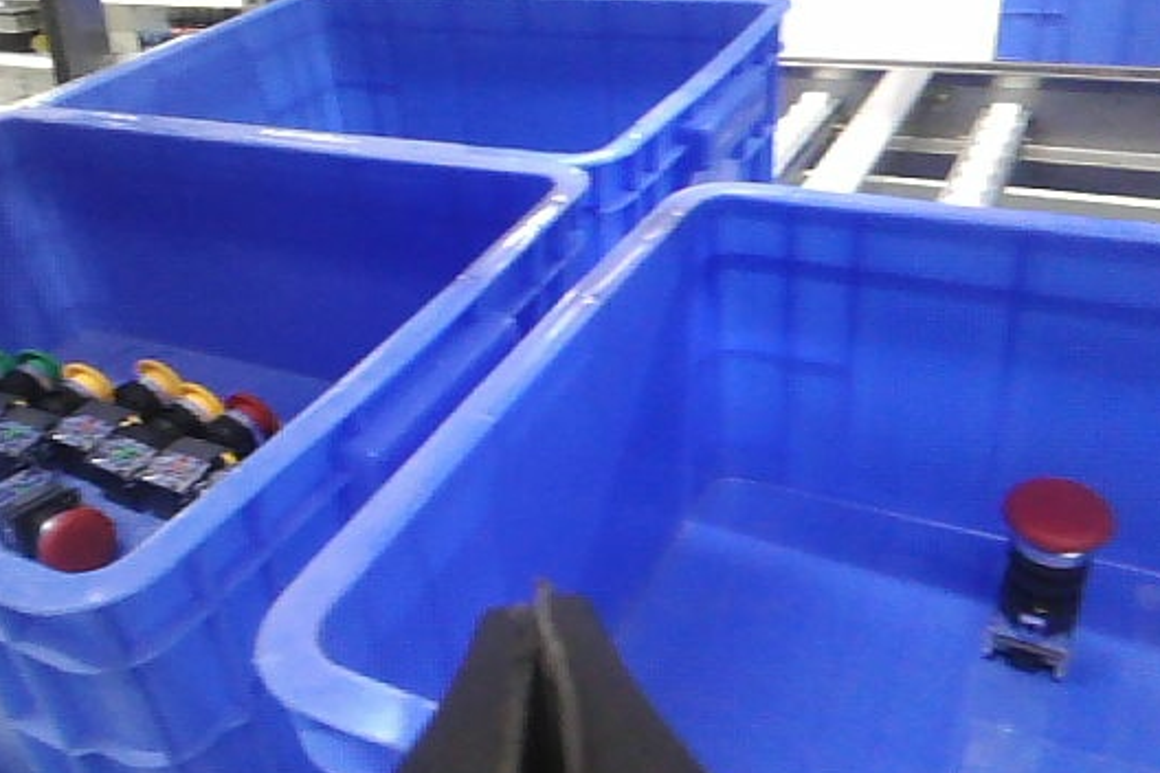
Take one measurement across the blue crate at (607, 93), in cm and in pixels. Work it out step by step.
Actual size ≈ 48.2 cm
Opposite edges: (64, 106), (774, 120)
Size in the image = √((774 − 64)² + (120 − 106)²) = 710 px
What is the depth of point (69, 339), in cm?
75.4
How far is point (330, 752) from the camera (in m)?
0.272
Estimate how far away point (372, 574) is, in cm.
29.8
